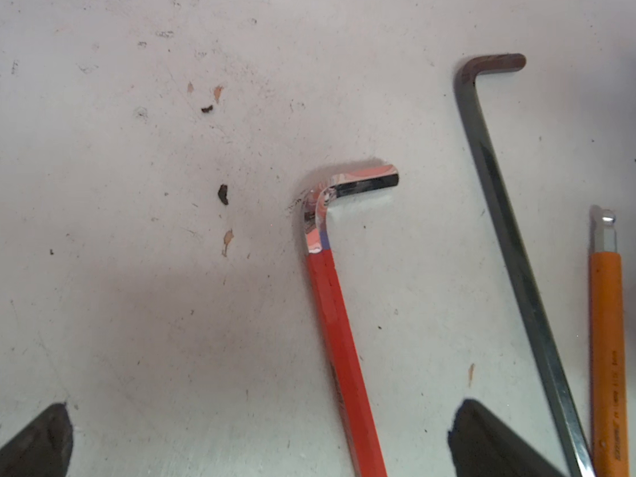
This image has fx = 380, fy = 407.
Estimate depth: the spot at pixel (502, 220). 20.3cm.
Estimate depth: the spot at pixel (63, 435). 8.9cm.
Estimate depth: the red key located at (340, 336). 16.1cm.
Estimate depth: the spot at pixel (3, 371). 12.3cm.
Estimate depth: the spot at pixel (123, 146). 14.8cm.
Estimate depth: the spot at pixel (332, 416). 16.4cm.
